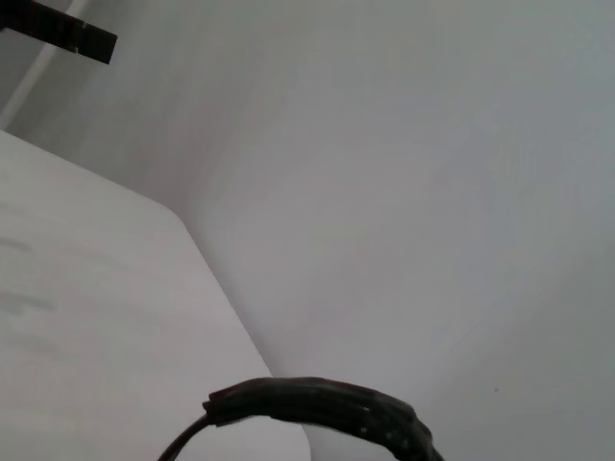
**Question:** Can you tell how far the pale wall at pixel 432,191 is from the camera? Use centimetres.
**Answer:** About 52.9 cm from the camera.

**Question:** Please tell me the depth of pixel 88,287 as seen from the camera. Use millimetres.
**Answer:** Looks like 459 mm.

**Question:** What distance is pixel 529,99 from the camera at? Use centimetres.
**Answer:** Depth: 50.0 cm.

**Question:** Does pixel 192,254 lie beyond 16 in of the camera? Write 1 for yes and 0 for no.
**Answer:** 1

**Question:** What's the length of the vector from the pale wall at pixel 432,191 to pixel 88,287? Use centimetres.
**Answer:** Straight line: 30.4 cm.

